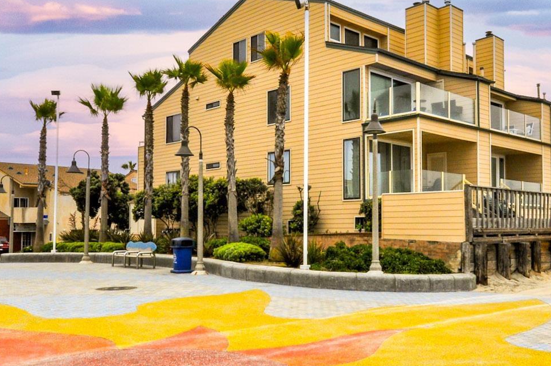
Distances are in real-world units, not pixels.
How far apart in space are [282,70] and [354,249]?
8507 mm

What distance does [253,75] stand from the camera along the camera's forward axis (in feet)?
103

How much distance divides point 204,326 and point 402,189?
13551 mm

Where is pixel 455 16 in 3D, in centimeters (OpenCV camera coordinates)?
(1020, -940, 3192)

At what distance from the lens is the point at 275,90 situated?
1205 inches

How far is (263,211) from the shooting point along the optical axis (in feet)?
97.8

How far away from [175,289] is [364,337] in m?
8.09

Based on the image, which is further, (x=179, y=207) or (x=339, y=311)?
(x=179, y=207)

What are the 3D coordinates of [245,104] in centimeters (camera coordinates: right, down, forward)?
(-158, -440, 3233)

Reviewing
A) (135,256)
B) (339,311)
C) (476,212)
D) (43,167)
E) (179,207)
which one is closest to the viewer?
(339,311)

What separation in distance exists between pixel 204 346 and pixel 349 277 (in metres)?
8.01

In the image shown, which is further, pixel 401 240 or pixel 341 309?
pixel 401 240

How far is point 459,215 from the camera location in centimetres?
1856

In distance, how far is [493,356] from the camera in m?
7.91

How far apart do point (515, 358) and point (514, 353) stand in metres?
0.33

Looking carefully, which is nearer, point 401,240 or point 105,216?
point 401,240

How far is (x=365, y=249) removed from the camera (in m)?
19.0

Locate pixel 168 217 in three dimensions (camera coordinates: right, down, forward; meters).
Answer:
(-6.07, 1.97, 33.72)

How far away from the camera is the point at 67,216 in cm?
5995

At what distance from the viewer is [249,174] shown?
103ft

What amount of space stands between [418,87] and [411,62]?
15.8 feet

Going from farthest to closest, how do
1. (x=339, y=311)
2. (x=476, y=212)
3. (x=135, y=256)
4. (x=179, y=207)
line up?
(x=179, y=207)
(x=135, y=256)
(x=476, y=212)
(x=339, y=311)

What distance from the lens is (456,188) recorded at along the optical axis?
2211cm
